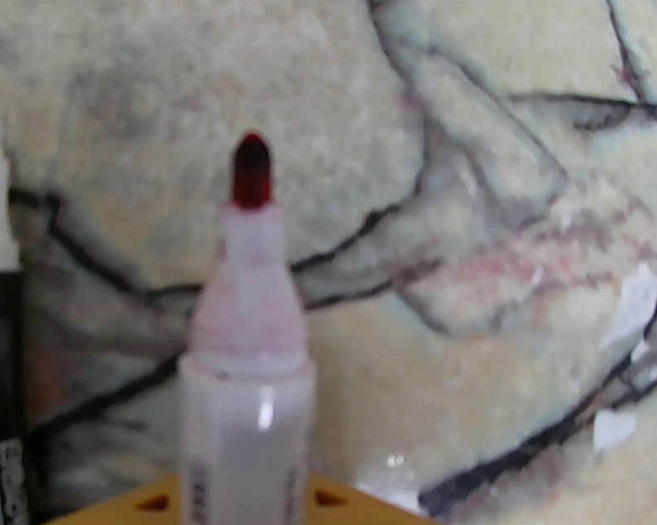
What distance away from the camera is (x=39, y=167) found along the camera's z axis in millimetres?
91

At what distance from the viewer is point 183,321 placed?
97 mm

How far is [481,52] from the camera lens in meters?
0.105

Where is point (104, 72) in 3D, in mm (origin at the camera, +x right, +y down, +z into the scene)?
(-41, -35, 92)

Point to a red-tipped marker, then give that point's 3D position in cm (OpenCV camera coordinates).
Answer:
[247, 344], at (-0.8, 0.8, 5.4)

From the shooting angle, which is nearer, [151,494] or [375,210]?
[151,494]

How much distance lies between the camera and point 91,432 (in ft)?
0.310

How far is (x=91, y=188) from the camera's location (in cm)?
9.3

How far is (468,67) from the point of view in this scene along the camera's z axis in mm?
104

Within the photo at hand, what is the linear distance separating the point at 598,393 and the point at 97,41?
0.132m

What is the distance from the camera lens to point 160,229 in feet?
0.313

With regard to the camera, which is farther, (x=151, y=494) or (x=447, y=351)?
(x=447, y=351)

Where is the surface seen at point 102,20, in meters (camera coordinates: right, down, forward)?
(-0.042, -0.046, 0.091)

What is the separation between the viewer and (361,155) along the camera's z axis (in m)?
0.101

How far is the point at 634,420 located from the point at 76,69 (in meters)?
0.150

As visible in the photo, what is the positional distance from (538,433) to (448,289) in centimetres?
4.1

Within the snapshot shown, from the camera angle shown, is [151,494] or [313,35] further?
[313,35]

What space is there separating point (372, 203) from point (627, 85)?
0.074 metres
